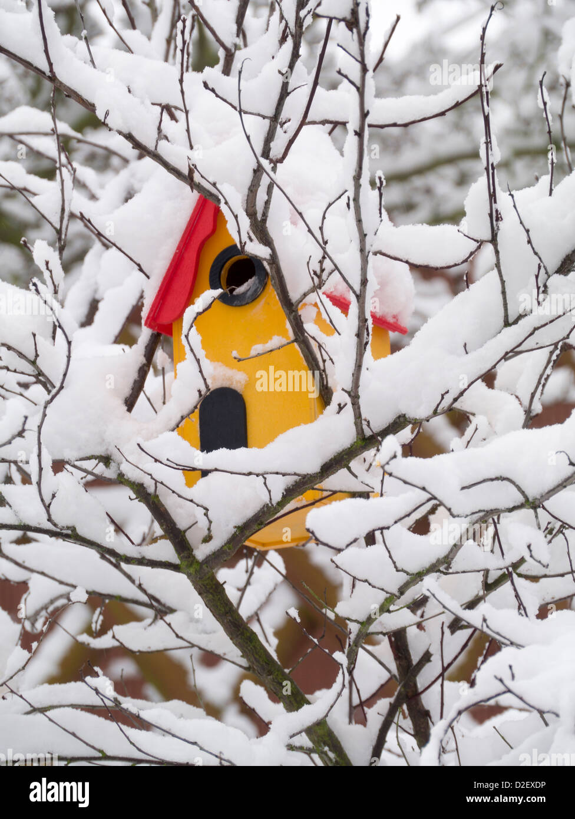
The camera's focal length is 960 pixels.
Between the spot at pixel (185, 388) and the black door shape seen at (222, 421), the one closer to the camera is the spot at pixel (185, 388).
Seen from the camera, the red roof eave seen at (182, 270) lies at a depth of 24 inches.
Taking depth into account, the red roof eave seen at (182, 270) and the birdhouse seen at (243, 329) are 2 inches apart.
The spot at pixel (185, 388) and the black door shape seen at (222, 421) sit about 3 inches from each other.
From the viewpoint of this photo, the birdhouse seen at (243, 329) is 23 inches away.
As the crow flies, the spot at pixel (409, 554) to the spot at pixel (50, 370) is 8 inches.
